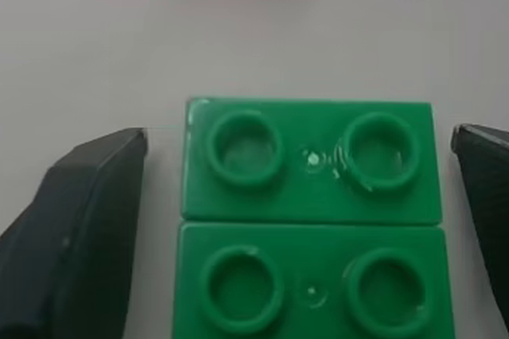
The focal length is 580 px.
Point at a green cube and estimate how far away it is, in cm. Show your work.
Pixel: (352, 163)
Edge pixels: (186, 159), (436, 165)
Size in the image = sqrt((436 - 186)^2 + (165 - 159)^2) = 250 px
Actual size ≈ 3.7 cm
Distance = focal length * actual size / size in the image = 580 * 3.7 / 250 = 8.6 cm
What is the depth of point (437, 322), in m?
0.076
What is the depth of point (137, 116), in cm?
11.4
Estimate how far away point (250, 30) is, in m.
0.121
